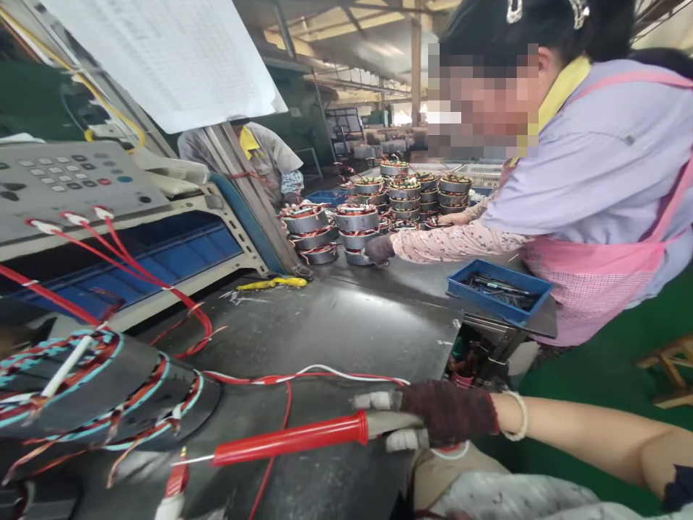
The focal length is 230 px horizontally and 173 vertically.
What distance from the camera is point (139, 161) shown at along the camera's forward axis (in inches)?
19.25

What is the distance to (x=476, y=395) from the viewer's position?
26.9 centimetres

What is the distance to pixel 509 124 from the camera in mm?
362

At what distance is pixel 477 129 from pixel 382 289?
1.643 feet

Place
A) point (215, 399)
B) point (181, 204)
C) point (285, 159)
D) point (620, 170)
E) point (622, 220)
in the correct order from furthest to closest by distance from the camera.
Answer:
point (285, 159), point (181, 204), point (215, 399), point (622, 220), point (620, 170)

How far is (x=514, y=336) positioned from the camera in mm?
443

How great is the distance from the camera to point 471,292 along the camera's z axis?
465 mm

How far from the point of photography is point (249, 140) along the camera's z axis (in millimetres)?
1084

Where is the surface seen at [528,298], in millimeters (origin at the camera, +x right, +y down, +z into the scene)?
(419, 118, 447)

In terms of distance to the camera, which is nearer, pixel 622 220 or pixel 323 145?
pixel 622 220

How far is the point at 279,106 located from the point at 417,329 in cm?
61.0

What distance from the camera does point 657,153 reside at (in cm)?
21.7

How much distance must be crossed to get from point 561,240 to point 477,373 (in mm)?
650

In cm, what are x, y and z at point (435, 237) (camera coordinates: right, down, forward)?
(18.2, -6.2, 43.1)

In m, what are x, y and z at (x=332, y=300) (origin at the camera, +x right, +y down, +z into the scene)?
(-0.028, 0.138, 0.598)

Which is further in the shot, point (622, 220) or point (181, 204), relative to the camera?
point (181, 204)

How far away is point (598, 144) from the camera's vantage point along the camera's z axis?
22.4cm

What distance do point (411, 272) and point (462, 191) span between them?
0.446 m

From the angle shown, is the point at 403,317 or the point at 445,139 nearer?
the point at 403,317

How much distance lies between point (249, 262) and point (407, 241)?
470 millimetres

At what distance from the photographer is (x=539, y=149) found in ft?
0.878

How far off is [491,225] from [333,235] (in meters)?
0.486

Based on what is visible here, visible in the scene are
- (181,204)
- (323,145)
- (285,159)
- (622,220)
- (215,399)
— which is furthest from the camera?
(323,145)
